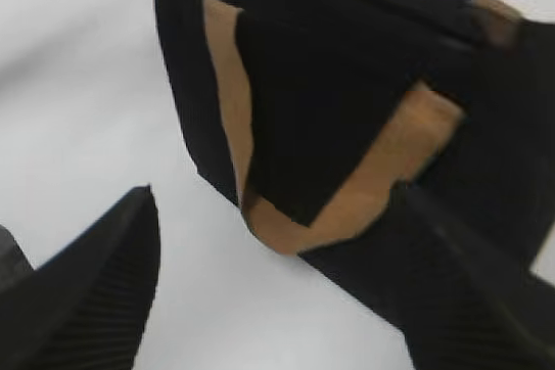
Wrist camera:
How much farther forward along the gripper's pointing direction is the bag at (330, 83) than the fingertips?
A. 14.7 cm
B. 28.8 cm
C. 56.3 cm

A

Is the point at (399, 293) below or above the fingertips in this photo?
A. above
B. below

B

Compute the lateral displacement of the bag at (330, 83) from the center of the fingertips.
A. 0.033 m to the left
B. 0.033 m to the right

B

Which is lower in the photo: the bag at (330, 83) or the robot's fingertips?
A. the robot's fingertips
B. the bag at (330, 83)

A

